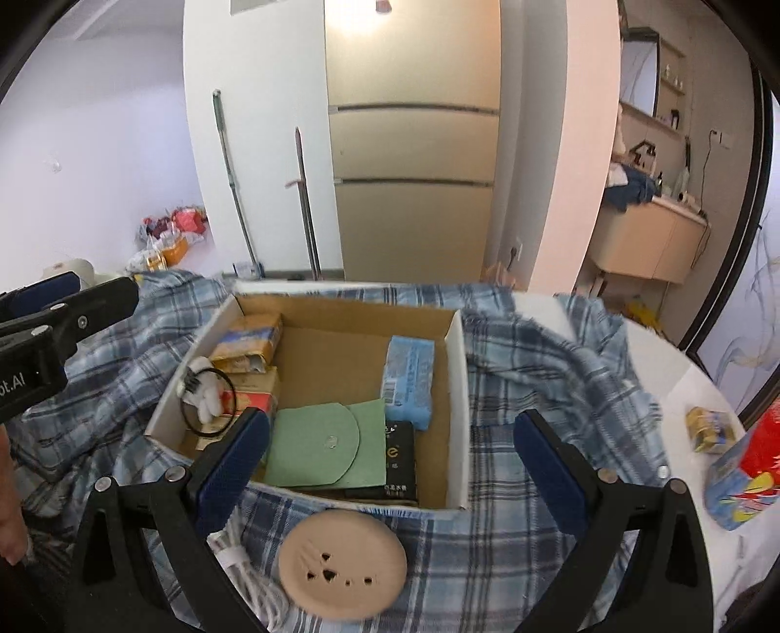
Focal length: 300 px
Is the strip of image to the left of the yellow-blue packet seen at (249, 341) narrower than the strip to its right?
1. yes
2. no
1
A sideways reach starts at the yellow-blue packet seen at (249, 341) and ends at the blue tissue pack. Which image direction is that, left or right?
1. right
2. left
1
